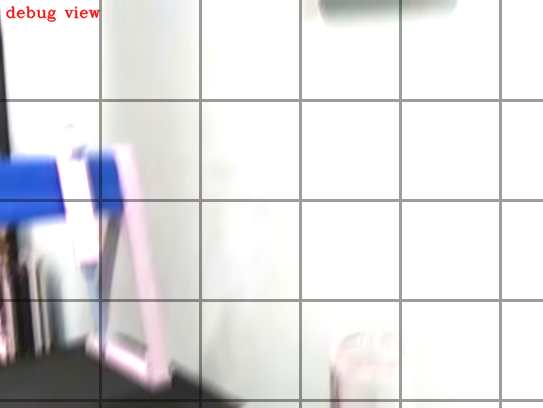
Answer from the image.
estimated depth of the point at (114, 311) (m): 1.52
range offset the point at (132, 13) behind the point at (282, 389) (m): 0.23
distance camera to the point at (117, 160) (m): 0.78
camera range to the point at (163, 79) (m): 1.28
